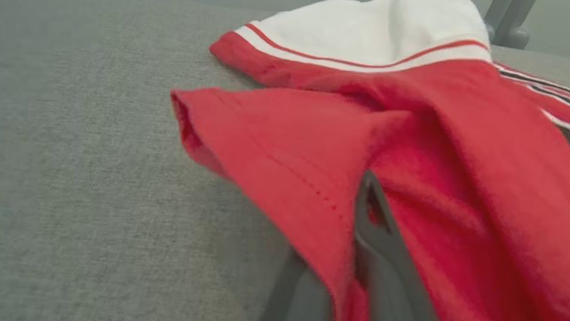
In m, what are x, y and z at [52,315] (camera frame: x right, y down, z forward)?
(-0.077, 0.052, 0.131)

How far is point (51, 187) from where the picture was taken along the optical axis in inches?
6.43

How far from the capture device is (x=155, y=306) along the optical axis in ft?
0.435

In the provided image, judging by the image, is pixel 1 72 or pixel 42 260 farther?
pixel 1 72

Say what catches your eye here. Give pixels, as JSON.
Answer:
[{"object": "red jersey", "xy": [501, 225]}]

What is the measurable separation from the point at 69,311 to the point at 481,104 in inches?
6.38

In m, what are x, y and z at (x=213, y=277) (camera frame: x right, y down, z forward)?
(-0.026, 0.043, 0.139)

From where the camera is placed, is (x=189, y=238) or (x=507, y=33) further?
(x=507, y=33)

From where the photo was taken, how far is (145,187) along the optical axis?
0.165m

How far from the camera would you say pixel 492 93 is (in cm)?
12.8

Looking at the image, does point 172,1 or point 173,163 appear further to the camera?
point 172,1

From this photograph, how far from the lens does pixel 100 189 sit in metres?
0.163

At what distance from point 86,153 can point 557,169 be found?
0.626ft

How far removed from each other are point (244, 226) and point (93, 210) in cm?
6.0

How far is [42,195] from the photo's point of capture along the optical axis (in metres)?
0.161

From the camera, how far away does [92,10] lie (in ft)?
0.862

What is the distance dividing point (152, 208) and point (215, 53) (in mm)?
110

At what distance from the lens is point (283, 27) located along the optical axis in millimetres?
229
